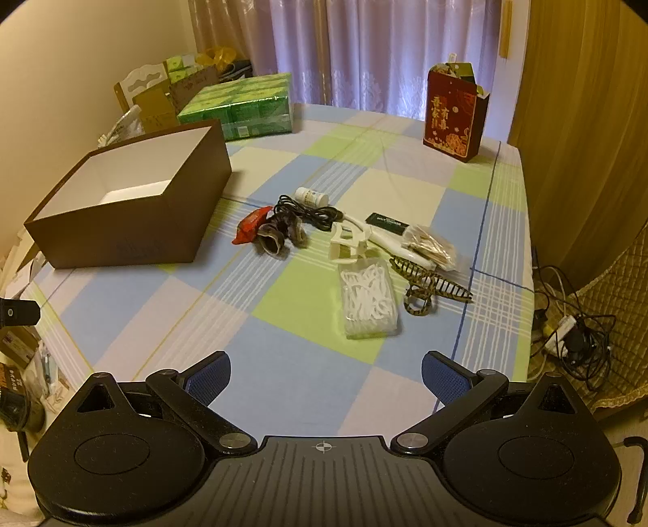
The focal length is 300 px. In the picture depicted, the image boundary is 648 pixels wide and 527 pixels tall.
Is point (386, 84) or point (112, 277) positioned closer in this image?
point (112, 277)

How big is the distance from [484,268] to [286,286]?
0.255m

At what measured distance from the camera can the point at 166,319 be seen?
337 millimetres

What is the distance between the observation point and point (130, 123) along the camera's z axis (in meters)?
1.006

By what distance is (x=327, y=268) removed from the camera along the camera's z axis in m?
0.375

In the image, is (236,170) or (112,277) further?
(236,170)

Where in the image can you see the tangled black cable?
(308, 213)

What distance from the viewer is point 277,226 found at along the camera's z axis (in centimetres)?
39.0

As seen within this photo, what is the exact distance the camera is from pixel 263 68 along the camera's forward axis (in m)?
1.468

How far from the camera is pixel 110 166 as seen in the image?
50.9 centimetres

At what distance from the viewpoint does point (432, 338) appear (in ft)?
0.992

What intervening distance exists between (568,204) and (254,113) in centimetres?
81.9

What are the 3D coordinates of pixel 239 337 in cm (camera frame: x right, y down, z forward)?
(-9.0, 6.2, 31.9)

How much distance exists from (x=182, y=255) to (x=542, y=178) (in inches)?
31.81

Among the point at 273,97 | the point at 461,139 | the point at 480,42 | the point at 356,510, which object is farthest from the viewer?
the point at 480,42

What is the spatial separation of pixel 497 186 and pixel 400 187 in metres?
0.192

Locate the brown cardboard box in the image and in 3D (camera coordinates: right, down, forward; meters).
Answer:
(134, 203), at (-0.232, -0.096, 0.315)

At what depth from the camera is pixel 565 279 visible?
70.5 cm

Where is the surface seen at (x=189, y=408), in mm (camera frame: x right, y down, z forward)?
(-34, 33, 68)
